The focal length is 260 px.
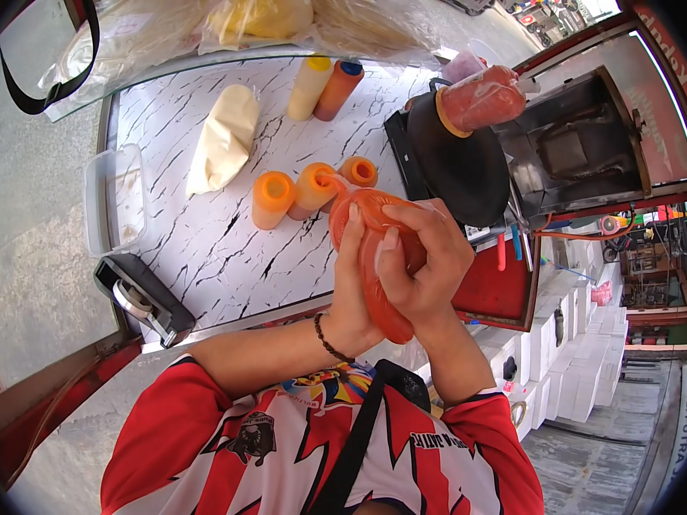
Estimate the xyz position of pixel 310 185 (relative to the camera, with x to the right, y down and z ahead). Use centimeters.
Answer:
(-4.5, -10.1, 35.7)

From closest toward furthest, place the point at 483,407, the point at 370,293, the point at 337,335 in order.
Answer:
the point at 370,293 → the point at 337,335 → the point at 483,407

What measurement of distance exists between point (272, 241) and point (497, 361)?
2051 millimetres

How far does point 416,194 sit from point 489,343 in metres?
1.967

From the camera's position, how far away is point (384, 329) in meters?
0.245

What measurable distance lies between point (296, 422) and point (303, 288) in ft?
1.029

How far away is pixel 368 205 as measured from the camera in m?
0.225

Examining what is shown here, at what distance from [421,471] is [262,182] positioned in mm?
384

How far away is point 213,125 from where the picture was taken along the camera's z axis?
41.9cm

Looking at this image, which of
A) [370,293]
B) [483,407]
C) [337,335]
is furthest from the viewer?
[483,407]

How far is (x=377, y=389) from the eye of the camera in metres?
0.379

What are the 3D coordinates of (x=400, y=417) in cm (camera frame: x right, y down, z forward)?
(6.9, 18.9, 26.6)

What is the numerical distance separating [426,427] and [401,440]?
40 millimetres

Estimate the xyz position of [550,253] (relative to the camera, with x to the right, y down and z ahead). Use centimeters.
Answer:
(326.4, -8.1, 321.6)

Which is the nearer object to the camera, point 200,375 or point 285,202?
point 200,375

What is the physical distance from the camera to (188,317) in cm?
42.4

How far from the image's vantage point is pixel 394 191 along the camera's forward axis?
613 mm

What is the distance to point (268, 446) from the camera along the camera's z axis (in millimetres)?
178

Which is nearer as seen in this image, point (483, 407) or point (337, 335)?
point (337, 335)

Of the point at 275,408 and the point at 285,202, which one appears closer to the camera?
the point at 275,408

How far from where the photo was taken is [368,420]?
10.82 inches

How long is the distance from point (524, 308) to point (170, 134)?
1.317 m

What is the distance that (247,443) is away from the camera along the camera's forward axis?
0.586 feet
